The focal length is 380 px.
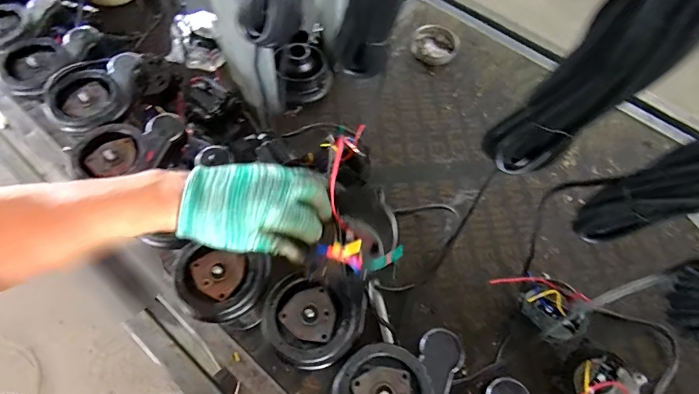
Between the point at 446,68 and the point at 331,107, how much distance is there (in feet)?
0.97

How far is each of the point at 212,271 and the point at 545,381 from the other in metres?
0.53

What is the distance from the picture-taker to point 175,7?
98.7cm

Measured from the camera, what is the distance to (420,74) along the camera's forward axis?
908 millimetres

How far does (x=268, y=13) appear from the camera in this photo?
43.9cm

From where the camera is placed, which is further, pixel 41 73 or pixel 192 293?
pixel 41 73

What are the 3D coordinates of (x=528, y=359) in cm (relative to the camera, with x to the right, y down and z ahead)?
(29.0, 26.3, 62.4)

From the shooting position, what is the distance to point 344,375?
44.8cm

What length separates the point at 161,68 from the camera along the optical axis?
797mm

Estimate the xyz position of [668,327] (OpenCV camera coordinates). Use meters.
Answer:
(0.525, 0.215, 0.632)

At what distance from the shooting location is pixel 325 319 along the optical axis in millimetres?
485

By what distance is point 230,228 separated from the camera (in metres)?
0.35

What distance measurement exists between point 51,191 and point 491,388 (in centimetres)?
50.1

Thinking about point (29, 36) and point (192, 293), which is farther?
point (29, 36)

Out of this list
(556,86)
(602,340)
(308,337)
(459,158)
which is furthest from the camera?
(459,158)

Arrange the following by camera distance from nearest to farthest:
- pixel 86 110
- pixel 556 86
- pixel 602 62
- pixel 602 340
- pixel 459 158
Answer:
pixel 602 62, pixel 556 86, pixel 86 110, pixel 602 340, pixel 459 158

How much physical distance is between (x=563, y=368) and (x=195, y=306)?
1.821ft

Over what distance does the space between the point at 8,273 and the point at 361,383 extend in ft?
1.19

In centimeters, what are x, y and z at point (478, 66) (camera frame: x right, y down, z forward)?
(31.7, -32.0, 94.3)

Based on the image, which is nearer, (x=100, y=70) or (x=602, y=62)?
(x=602, y=62)

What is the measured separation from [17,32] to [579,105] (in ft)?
2.91

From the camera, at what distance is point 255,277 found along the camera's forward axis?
0.49m

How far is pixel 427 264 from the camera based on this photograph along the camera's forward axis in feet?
2.25
